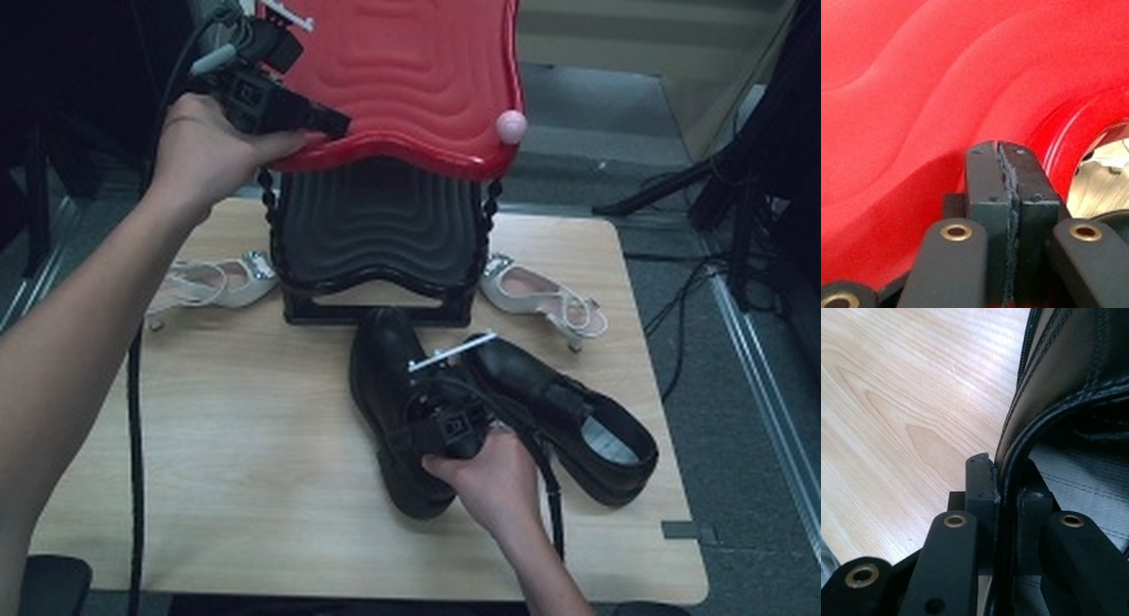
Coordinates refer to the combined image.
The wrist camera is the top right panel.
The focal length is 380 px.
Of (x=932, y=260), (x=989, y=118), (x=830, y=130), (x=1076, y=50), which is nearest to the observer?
(x=932, y=260)

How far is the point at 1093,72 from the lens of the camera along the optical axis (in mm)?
151

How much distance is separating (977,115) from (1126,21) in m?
0.09

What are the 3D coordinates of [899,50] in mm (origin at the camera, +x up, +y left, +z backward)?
(31, 23, -114)

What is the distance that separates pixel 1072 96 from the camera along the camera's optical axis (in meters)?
0.14

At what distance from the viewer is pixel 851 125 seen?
4.20 inches

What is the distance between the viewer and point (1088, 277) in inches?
2.45

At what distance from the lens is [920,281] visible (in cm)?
6.1

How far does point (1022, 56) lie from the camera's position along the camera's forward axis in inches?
5.43

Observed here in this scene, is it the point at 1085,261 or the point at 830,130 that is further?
the point at 830,130

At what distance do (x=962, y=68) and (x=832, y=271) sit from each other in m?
0.07

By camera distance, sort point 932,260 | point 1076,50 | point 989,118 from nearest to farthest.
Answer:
point 932,260, point 989,118, point 1076,50

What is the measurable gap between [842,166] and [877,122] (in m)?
0.02

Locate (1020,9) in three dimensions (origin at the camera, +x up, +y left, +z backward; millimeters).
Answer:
(53, -16, -140)

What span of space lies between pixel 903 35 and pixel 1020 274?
77mm

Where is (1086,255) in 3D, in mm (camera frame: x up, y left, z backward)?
(-18, -20, -68)

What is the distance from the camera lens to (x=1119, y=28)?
0.16 m

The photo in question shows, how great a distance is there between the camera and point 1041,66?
0.464 ft

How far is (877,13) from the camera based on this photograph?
10.8cm

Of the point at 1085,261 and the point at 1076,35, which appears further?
the point at 1076,35

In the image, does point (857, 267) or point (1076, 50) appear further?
point (1076, 50)

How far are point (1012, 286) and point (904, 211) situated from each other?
44 millimetres

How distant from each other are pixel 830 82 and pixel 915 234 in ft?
0.17
